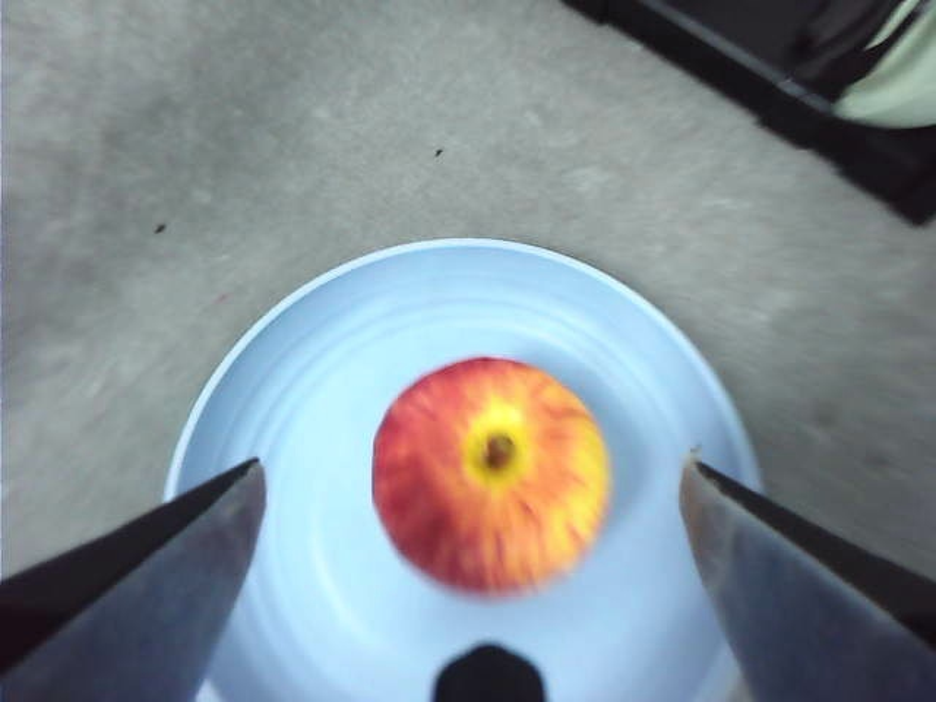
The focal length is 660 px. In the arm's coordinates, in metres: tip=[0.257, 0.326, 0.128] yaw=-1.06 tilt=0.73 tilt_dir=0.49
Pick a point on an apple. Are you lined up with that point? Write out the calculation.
Apple: at (492, 476)
Spot straight below the gripper: (474, 506)
Gap right in the image ≈ 0.005 m
Gap up in the image ≈ 0.009 m
Image right, in the arm's axes = (cos(yaw), sin(yaw)) = (cos(-1.06), sin(-1.06)) = (0.489, -0.872)
Image up, in the arm's axes = (-sin(yaw), cos(yaw)) = (0.872, 0.489)
Move = gap right · image right + gap up · image up = 0.005 · (0.489, -0.872) + 0.009 · (0.872, 0.489) = (0.010, 0.000) m
Target = tip + move = (0.257, 0.326) + (0.010, 0.000) = (0.267, 0.326) m
Length of the move = √(0.010² + 0.000²) = 0.010 m
Lined up (within 0.02 m)? 0.010 < 0.02, so yes
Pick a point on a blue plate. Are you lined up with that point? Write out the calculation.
Blue plate: at (337, 622)
Spot straight below the gripper: (474, 506)
Gap right in the image ≈ -0.047 m
Gap up in the image ≈ -0.031 m
Image right, in the arm's axes = (cos(yaw), sin(yaw)) = (cos(-1.06), sin(-1.06)) = (0.489, -0.872)
Image up, in the arm's axes = (-sin(yaw), cos(yaw)) = (0.872, 0.489)
Move = gap right · image right + gap up · image up = -0.047 · (0.489, -0.872) + (-0.031) · (0.872, 0.489) = (-0.050, 0.026) m
Target = tip + move = (0.257, 0.326) + (-0.050, 0.026) = (0.207, 0.352) m
Length of the move = √((-0.050)² + 0.026²) = 0.056 m
Lined up (within 0.02 m)? 0.056 ≥ 0.02, so no
